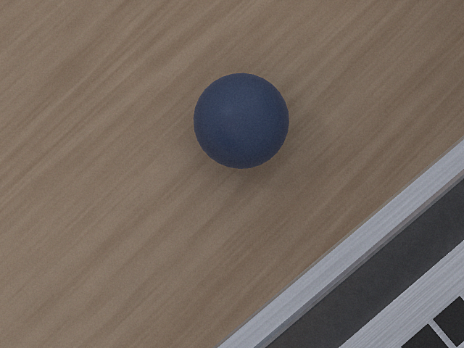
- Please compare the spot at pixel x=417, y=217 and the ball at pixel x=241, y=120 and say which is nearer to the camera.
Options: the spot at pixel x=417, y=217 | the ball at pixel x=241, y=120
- the spot at pixel x=417, y=217
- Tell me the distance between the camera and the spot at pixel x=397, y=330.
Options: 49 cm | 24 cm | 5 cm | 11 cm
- 49 cm
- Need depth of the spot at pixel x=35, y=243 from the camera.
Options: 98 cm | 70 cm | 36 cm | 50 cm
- 50 cm
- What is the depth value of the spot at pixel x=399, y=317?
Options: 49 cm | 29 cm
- 49 cm
